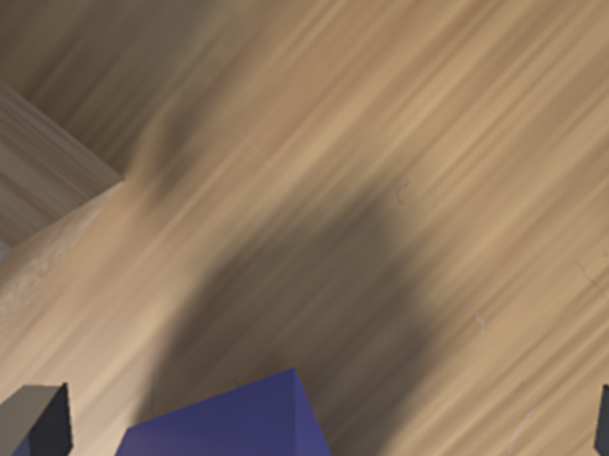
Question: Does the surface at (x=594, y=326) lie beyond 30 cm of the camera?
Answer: No

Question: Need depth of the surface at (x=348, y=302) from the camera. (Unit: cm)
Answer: ~14.1 cm

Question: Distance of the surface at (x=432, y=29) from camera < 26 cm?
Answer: Yes

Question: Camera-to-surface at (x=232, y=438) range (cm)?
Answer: ~12.4 cm

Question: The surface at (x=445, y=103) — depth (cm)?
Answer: ~13.2 cm

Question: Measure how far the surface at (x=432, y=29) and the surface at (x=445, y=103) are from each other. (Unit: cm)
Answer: ~1.6 cm

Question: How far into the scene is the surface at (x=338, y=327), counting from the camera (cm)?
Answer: ~14.3 cm

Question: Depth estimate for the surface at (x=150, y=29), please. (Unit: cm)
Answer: ~12.6 cm

